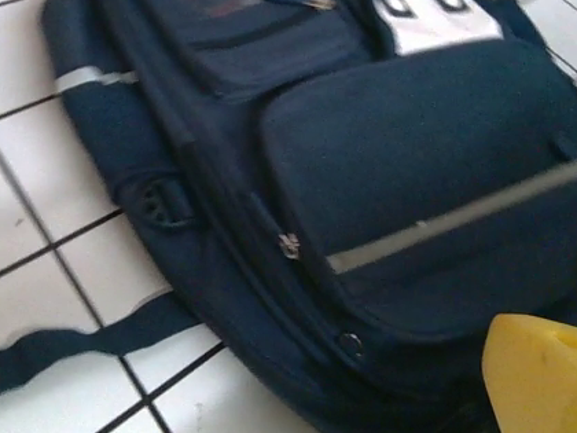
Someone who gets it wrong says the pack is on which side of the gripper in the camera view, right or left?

left

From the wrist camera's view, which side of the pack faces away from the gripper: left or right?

right

